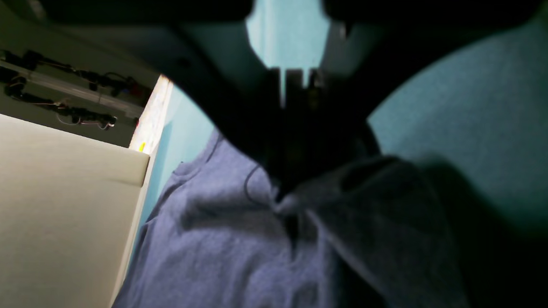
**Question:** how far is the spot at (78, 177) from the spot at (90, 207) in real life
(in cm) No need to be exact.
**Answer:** ~7 cm.

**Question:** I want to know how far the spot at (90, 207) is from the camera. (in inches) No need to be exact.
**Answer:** ~27 in.

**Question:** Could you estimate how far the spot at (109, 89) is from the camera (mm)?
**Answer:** ~1736 mm.

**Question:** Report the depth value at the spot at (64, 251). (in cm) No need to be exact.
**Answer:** ~61 cm.

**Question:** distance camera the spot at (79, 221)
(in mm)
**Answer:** ~650 mm.

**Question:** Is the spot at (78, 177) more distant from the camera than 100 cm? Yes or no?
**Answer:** No.

